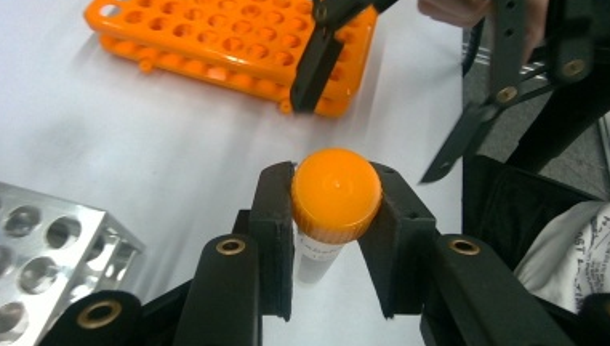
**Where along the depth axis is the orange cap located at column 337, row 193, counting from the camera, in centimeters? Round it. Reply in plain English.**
The z-distance from the camera to the orange cap located at column 337, row 193 is 9 cm.

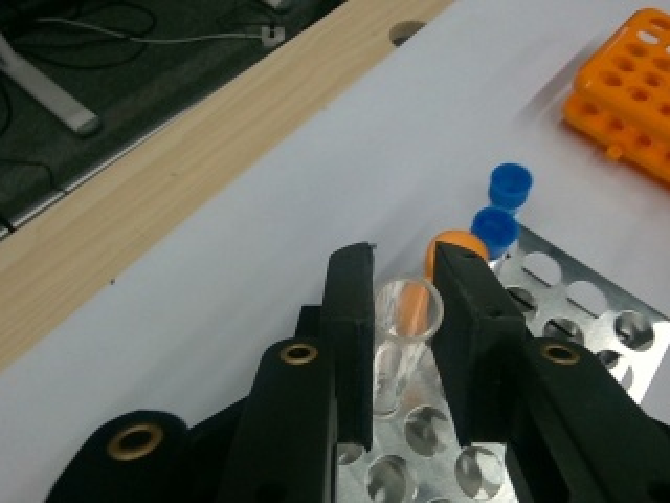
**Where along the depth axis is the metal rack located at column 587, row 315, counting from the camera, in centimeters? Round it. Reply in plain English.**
The z-distance from the camera to the metal rack located at column 587, row 315 is 20 cm.

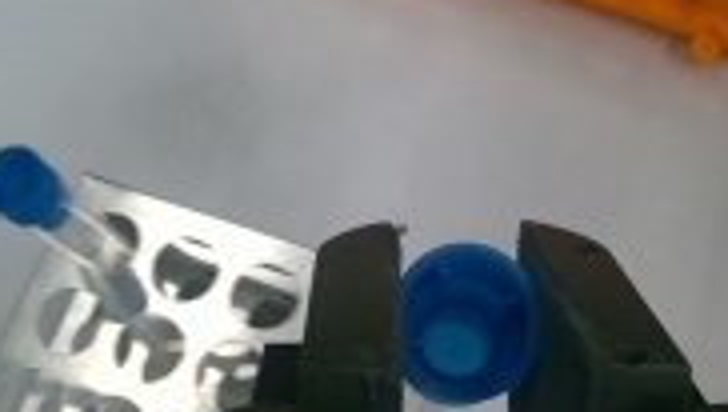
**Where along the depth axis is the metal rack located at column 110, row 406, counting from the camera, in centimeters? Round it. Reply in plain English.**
The z-distance from the camera to the metal rack located at column 110, row 406 is 22 cm.

